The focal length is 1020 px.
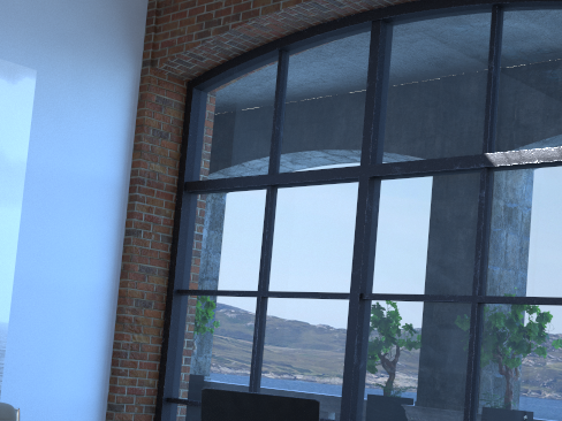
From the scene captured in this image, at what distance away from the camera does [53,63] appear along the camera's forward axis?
727 cm

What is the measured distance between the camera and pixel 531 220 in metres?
6.01

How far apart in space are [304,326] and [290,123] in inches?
58.1

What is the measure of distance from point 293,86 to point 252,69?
463 millimetres

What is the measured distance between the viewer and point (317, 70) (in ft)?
24.0

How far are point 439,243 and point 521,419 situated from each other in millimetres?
1183

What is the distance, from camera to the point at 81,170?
7.41 m

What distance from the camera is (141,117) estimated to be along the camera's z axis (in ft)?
25.5

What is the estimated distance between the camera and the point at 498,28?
637cm

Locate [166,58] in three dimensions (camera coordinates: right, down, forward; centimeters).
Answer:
(-87, -115, 775)

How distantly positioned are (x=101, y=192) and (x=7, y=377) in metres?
1.56

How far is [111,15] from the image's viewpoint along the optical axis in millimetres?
7686

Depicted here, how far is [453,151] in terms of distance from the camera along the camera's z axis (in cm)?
644

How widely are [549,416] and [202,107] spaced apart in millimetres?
3701

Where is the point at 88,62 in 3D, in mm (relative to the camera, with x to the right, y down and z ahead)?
(-1425, -1094, 7503)

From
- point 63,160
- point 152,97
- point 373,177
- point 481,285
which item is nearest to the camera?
point 481,285

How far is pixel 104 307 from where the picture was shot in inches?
296

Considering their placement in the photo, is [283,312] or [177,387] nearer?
[283,312]

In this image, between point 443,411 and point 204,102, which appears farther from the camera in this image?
point 204,102

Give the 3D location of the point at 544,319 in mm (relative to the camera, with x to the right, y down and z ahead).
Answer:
(1461, 612, 5848)

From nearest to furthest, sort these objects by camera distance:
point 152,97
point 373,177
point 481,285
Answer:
point 481,285, point 373,177, point 152,97

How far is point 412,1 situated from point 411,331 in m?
2.12

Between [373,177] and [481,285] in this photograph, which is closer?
[481,285]
